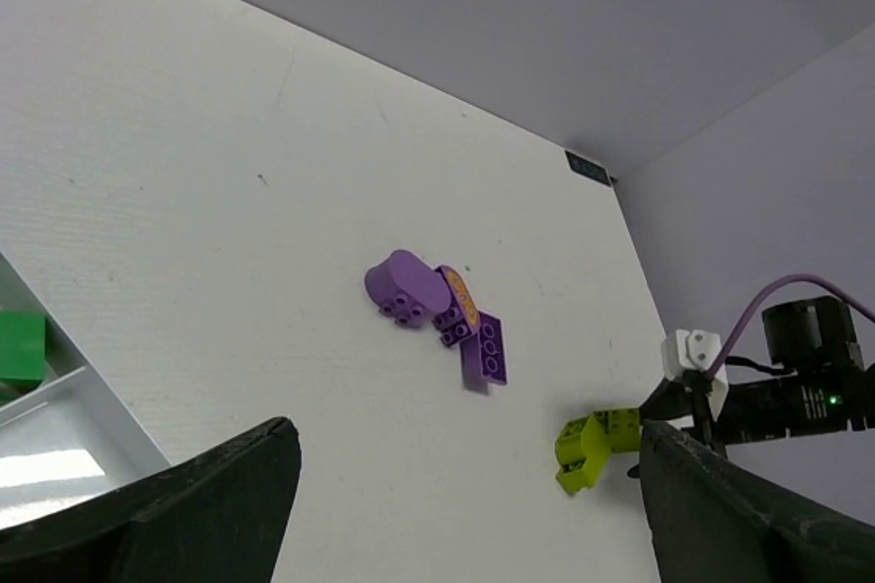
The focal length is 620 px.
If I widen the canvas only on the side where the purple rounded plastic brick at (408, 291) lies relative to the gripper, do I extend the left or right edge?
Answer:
left
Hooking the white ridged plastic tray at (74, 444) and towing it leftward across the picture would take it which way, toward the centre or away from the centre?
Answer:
away from the centre
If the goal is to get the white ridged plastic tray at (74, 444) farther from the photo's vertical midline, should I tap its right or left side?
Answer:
right
